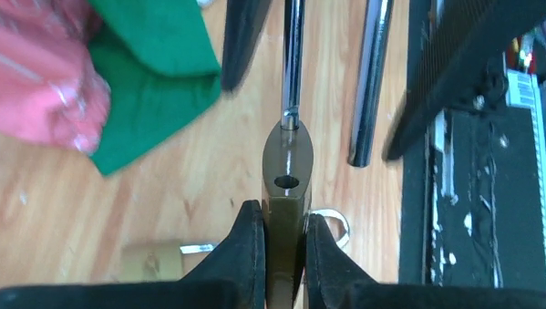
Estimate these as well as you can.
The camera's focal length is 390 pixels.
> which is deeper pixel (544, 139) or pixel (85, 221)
pixel (544, 139)
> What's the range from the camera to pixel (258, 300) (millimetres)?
68 mm
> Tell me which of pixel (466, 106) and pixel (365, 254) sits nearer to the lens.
pixel (365, 254)
